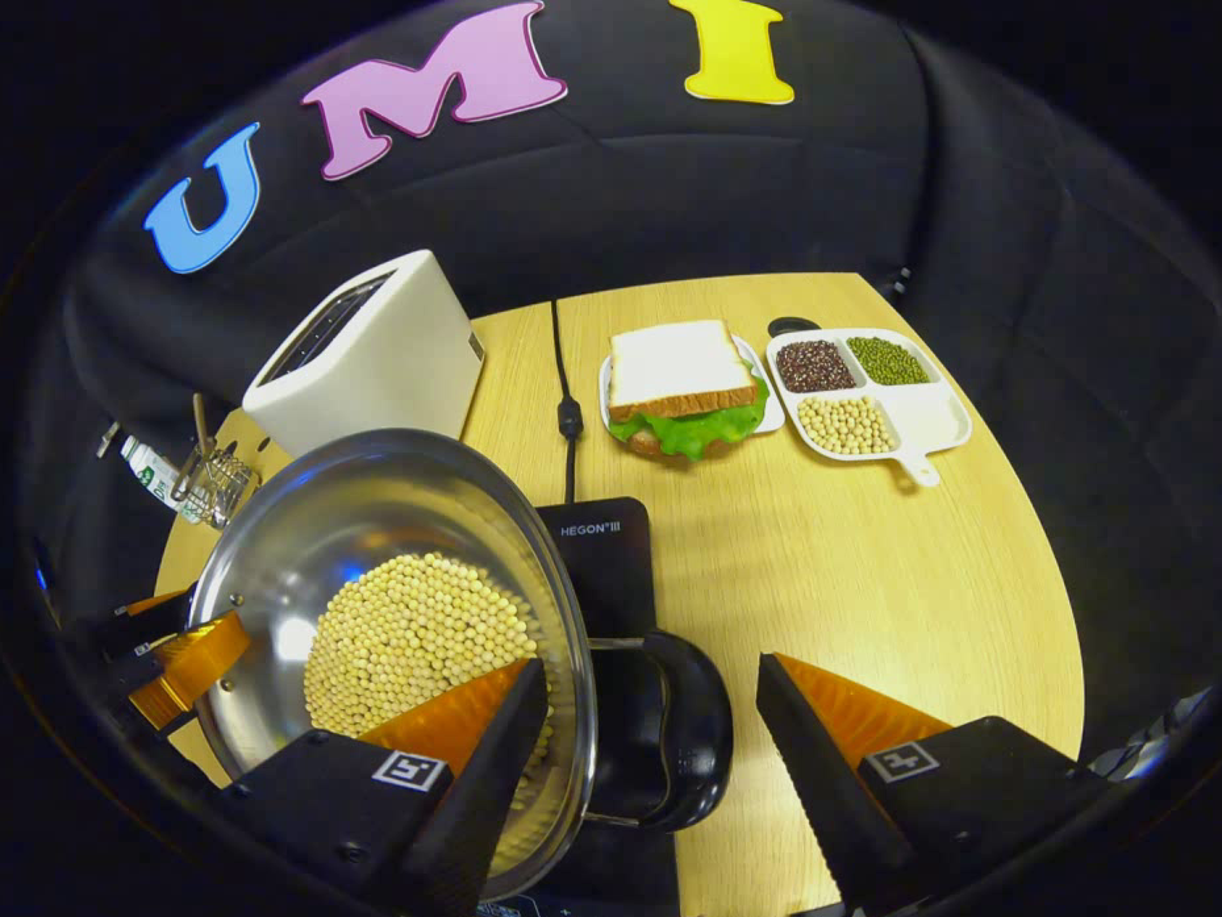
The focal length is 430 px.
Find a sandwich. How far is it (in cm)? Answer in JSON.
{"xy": [688, 392], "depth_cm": 26.9}
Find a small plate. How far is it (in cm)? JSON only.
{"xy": [776, 409], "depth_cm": 29.5}
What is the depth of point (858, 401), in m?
0.284
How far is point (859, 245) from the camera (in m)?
0.553
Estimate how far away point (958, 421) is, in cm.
25.7
